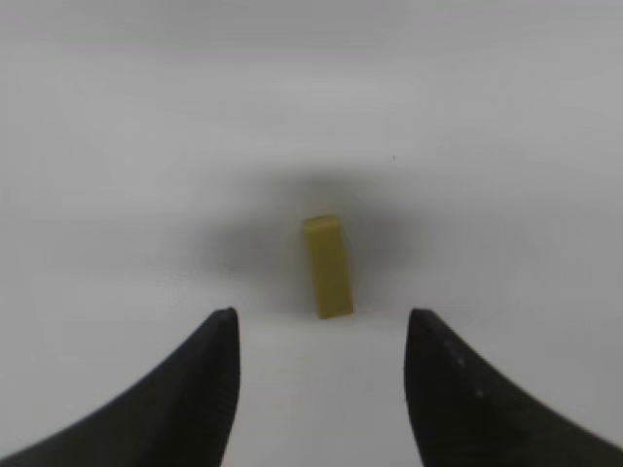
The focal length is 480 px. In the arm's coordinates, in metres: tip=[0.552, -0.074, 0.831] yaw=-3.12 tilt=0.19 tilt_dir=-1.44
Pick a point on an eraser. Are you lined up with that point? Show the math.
Eraser: pixel (328, 266)
Where the gripper would land: (323, 297)
Gap right in the picture ≈ 0.002 m
Gap up in the picture ≈ 0.011 m
Picture right, in the arm's axes = (cos(yaw), sin(yaw)) = (cos(-3.12), sin(-3.12)) = (-1.000, -0.022)
Picture up, in the arm's axes = (-sin(yaw), cos(yaw)) = (0.022, -1.000)
Move = gap right × picture right + gap up × picture up = 0.002 × (-1.000, -0.022) + 0.011 × (0.022, -1.000) = (-0.002, -0.011) m
Target = tip + move = (0.552, -0.074) + (-0.002, -0.011) = (0.550, -0.085) m
Length of the move = √((-0.002)² + (-0.011)²) = 0.011 m
Lined up (within 0.02 m)? 0.011 < 0.02, so yes
